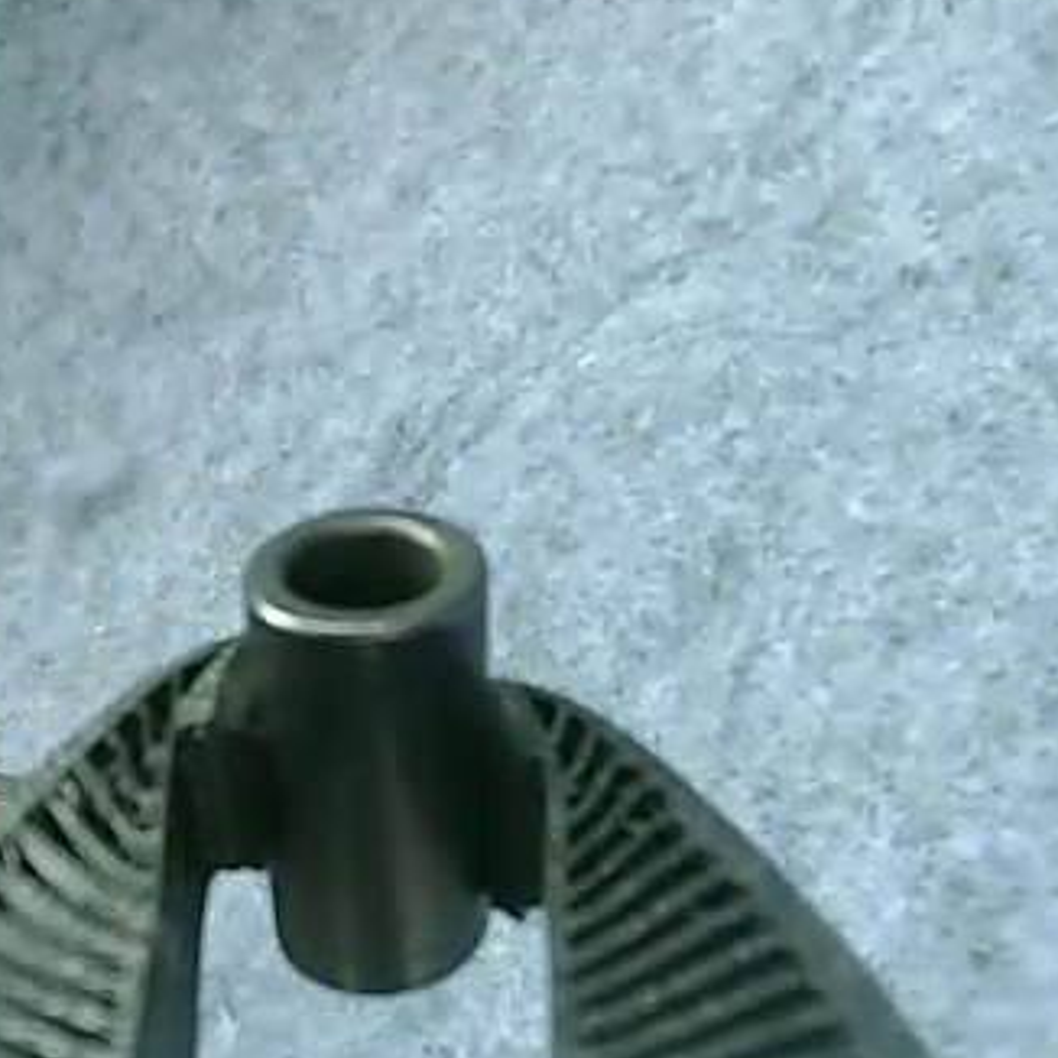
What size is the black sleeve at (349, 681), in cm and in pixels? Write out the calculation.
Actual size: about 3.8 cm
Edges: (316, 516), (411, 987)
Apparent size = sqrt((411 - 316)^2 + (987 - 516)^2) = 480 px
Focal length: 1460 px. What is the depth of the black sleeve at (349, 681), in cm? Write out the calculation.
Distance = focal length * actual size / apparent size = 1460 * 3.8 / 480 = 11.6 cm
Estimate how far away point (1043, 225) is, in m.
0.19
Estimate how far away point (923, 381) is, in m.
0.19
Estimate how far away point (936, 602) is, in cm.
18.2
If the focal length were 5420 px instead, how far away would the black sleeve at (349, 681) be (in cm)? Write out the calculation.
Distance = focal length * actual size / apparent size = 5420 * 3.8 / 480 = 42.9 cm
